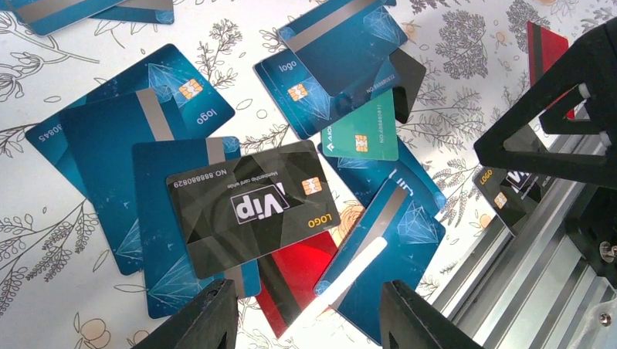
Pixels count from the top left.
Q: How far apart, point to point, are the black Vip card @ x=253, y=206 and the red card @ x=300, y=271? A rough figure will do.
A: 4 cm
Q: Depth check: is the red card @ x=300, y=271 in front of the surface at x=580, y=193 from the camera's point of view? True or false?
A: true
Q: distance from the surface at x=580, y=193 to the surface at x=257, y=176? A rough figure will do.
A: 27 cm
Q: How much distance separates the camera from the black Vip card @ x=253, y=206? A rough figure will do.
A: 18 cm
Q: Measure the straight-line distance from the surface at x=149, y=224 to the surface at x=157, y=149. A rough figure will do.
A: 4 cm
